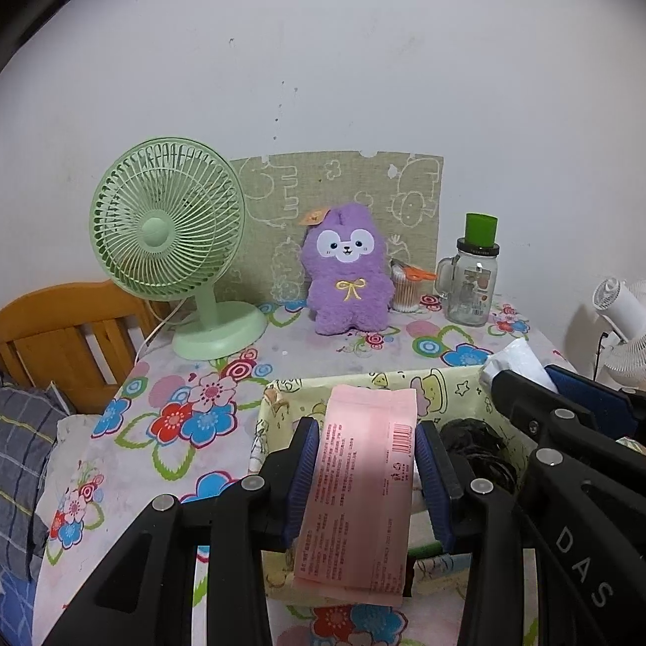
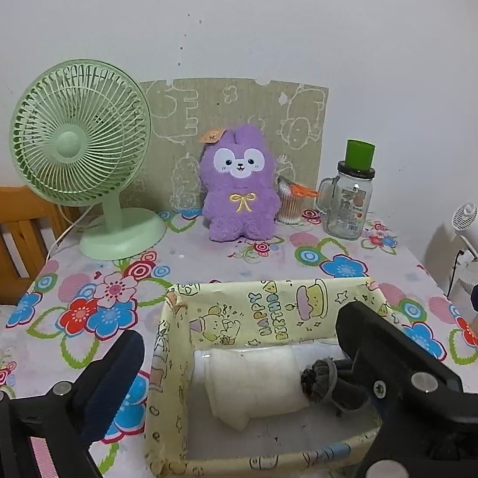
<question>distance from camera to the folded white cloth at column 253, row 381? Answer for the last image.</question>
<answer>About 21.8 centimetres.</answer>
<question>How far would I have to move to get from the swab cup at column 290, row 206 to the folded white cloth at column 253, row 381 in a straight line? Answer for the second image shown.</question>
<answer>About 37.4 centimetres.</answer>
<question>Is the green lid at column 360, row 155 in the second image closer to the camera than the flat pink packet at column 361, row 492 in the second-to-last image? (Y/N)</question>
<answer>N.</answer>
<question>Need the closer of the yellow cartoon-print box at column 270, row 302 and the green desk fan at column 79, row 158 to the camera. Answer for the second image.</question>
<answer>The yellow cartoon-print box.</answer>
